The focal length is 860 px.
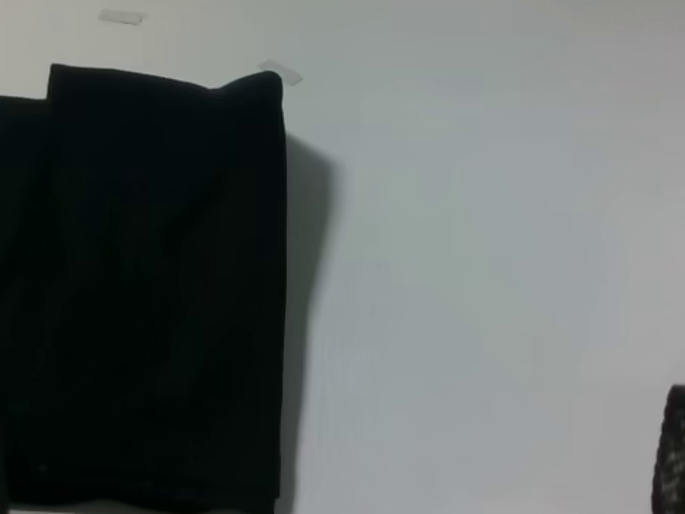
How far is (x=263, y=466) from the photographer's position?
1.238 ft

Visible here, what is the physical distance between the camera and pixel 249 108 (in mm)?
490

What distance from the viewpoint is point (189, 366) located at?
0.395 m

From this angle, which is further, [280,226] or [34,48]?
[34,48]

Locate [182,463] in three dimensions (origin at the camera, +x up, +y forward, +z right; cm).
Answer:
(-8.9, 37.0, -6.9)

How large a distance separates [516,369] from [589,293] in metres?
0.066

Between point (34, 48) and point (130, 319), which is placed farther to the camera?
point (34, 48)

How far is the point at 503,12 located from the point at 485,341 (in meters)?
0.298

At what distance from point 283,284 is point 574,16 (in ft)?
1.098

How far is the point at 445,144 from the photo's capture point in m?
0.537

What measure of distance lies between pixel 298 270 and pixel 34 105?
0.641 feet

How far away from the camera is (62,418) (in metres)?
0.376

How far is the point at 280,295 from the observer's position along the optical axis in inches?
16.86

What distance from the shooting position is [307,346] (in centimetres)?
43.3

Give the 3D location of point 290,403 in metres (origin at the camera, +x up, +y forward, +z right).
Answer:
(-0.070, 0.411, -0.025)

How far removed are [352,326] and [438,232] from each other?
0.274 feet

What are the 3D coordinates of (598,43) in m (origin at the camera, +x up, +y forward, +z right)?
(0.149, 0.608, 0.177)

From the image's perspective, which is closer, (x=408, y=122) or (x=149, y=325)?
(x=149, y=325)

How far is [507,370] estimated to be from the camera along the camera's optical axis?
42.6 centimetres

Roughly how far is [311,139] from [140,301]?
176mm

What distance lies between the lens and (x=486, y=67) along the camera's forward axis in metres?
0.590
